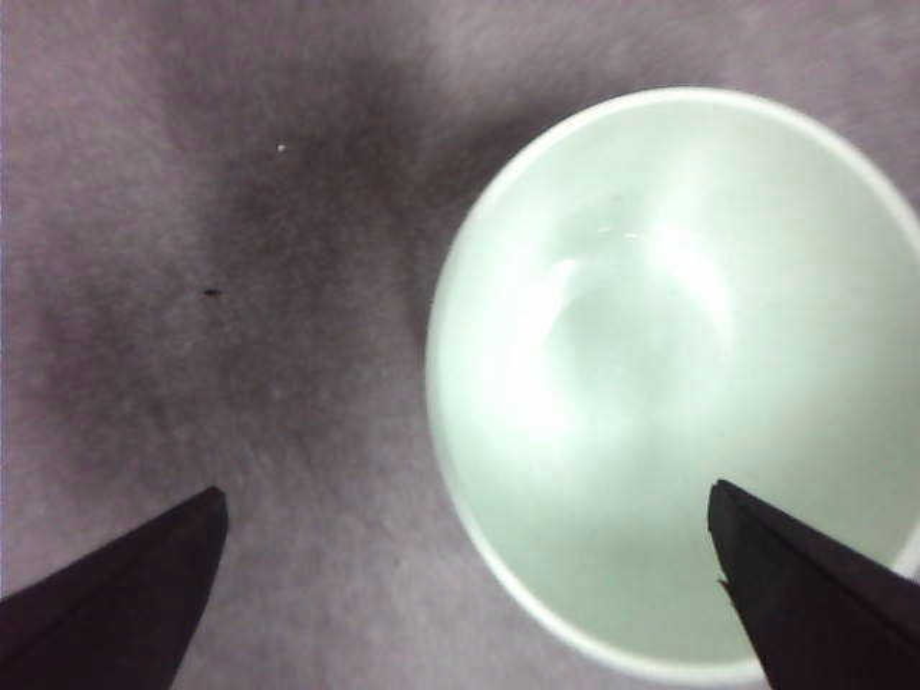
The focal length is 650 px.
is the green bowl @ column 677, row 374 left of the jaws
no
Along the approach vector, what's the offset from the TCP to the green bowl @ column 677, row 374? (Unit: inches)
approximately 3.5 in
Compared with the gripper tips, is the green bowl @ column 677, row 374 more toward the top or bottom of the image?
top
